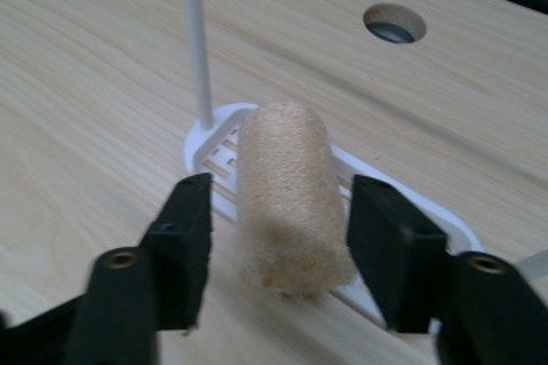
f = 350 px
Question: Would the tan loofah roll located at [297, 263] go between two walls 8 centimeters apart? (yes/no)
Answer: yes

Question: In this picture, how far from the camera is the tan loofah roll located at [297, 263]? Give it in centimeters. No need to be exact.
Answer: 14 centimeters

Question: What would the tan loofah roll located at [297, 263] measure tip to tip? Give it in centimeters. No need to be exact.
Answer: 8 centimeters

